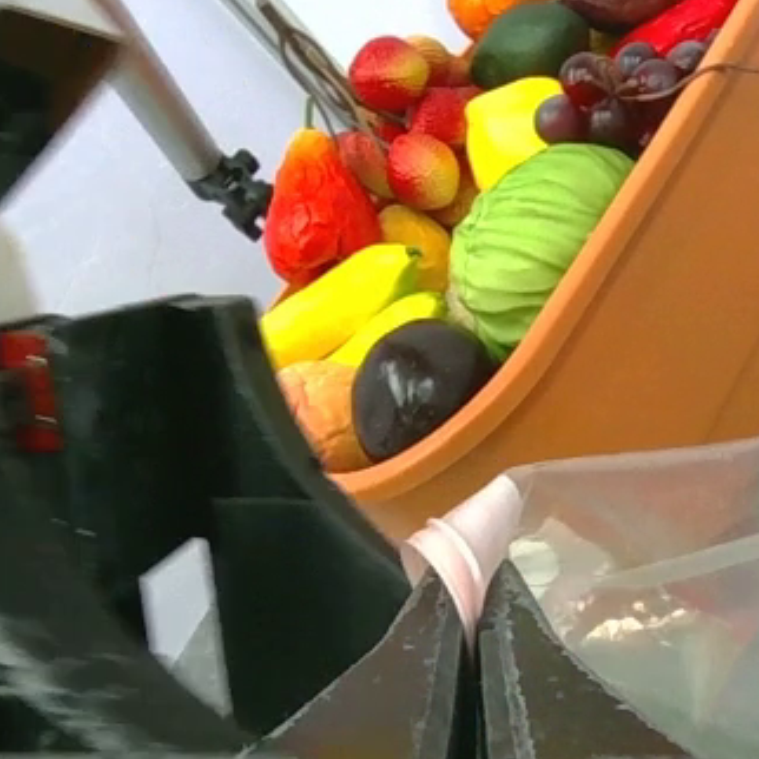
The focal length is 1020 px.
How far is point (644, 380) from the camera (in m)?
0.41
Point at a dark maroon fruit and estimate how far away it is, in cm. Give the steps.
Location: (427, 366)
Edges: (355, 429), (467, 335)
Apparent span = √((467 - 355)² + (429 - 335)²) = 146 px
True span ≈ 5.6 cm
Depth = focal length · true span / apparent span = 1020 · 5.6 / 146 = 39.1 cm
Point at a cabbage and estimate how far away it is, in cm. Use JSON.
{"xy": [533, 220], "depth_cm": 39.0}
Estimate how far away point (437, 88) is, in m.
0.54
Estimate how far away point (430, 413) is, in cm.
37.5
